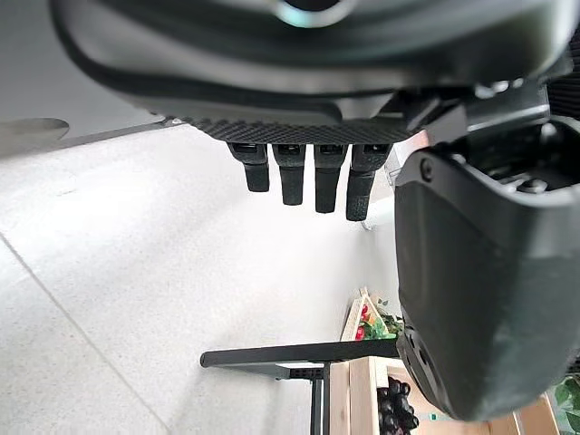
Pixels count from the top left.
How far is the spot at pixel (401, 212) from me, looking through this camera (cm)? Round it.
8 cm
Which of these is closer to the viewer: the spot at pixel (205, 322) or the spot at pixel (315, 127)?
The spot at pixel (315, 127)
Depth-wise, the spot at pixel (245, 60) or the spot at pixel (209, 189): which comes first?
The spot at pixel (245, 60)
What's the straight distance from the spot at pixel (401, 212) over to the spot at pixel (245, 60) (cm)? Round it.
6 cm
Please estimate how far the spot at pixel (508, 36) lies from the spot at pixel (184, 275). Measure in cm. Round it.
68 cm
